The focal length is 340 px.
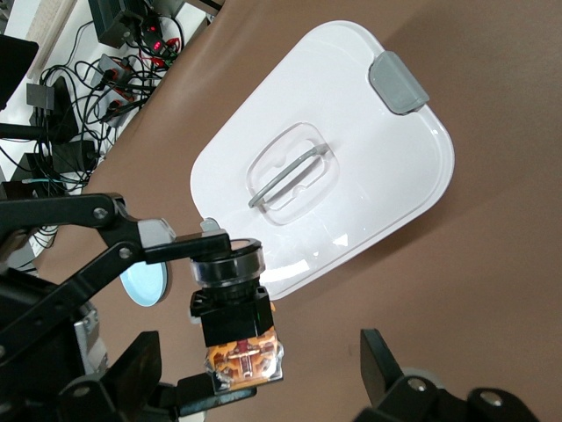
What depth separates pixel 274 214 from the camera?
1.431ft

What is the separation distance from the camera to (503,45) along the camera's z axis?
0.41 m

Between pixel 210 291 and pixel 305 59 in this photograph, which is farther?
pixel 305 59

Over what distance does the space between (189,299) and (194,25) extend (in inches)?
22.97

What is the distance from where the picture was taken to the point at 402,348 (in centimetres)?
51.6

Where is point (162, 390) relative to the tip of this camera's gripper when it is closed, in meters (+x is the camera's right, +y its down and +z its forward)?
(-0.050, 0.031, 0.008)

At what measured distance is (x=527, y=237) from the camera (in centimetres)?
41.6

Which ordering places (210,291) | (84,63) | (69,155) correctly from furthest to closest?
(69,155) > (84,63) > (210,291)

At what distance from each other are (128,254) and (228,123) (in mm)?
330

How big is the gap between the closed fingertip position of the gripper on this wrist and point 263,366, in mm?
15

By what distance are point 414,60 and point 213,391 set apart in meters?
0.47

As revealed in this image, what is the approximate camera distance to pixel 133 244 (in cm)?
15.4

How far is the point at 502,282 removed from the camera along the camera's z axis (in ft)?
1.43

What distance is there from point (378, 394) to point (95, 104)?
0.93 metres

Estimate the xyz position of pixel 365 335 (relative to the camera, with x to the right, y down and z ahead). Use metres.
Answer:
(0.034, 0.051, 0.141)

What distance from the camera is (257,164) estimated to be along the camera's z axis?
1.444 ft

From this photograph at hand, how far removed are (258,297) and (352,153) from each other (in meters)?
0.25

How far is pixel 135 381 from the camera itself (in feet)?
0.41

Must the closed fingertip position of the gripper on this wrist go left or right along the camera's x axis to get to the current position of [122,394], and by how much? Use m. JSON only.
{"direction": "left", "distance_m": 0.044}

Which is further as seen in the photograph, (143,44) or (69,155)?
(69,155)

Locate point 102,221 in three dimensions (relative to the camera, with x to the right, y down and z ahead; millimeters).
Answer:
(-81, 4, 151)

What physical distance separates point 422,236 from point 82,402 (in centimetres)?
46.4

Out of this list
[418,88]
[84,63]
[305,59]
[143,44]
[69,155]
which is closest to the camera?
[418,88]

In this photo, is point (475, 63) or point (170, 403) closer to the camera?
point (170, 403)

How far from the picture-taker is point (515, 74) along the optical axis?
0.41m

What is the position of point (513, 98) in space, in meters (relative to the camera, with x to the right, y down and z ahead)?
(0.280, -0.138, 0.409)

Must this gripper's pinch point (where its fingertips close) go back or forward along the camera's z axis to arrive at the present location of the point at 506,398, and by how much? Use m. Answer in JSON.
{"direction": "back", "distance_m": 0.070}
